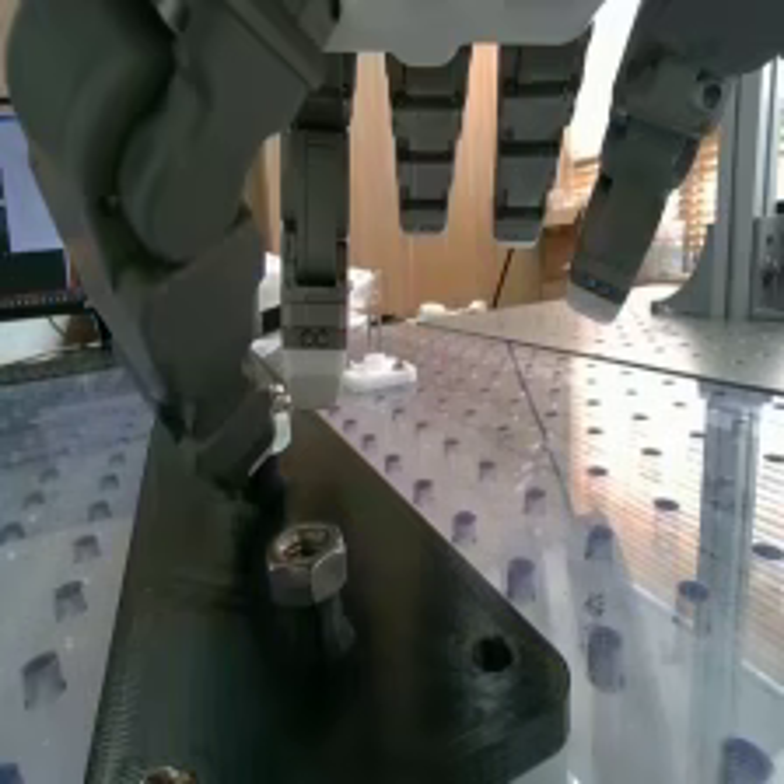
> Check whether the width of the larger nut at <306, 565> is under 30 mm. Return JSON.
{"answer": true}
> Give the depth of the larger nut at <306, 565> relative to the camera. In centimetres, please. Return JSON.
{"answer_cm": 7.7}
